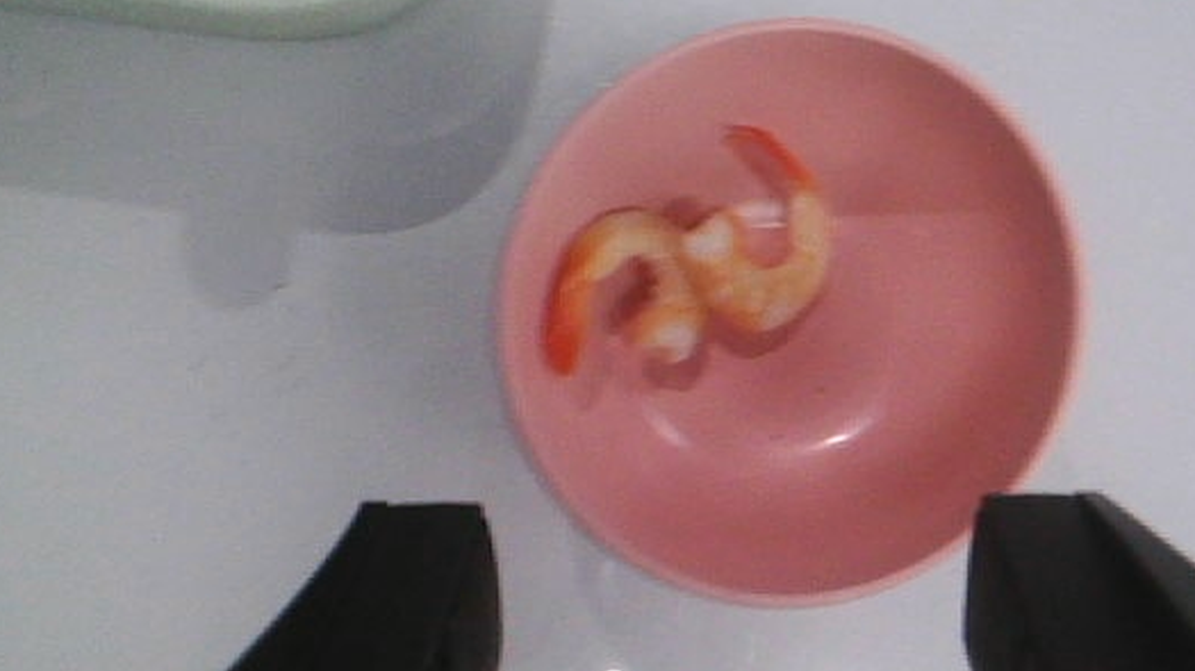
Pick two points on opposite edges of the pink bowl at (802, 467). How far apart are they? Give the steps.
Physical span ≈ 13.6 cm
Opposite edges: (583, 522), (989, 101)
Apparent span = √((989 - 583)² + (522 - 101)²) = 585 px
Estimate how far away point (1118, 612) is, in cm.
9.3
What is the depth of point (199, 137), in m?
0.33
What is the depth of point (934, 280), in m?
0.30
